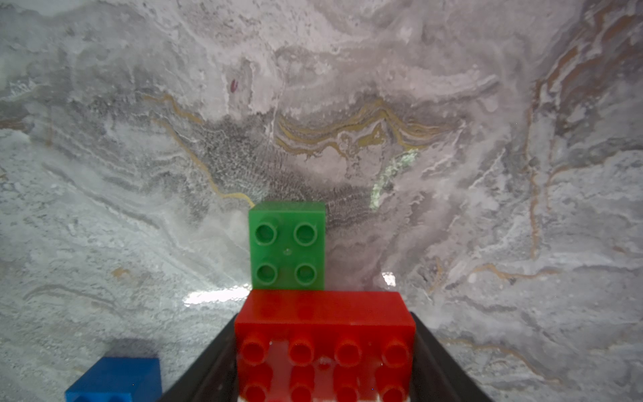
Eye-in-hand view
**Question:** From the camera's view, does the blue brick at pixel [121, 379] add to the count of things on the gripper's left side? Answer in JSON.
**Answer:** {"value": "yes"}

**Question:** If the image were cropped to keep only x < width / 2, would the blue brick at pixel [121, 379] be cut out? Answer in JSON.
**Answer:** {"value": "no"}

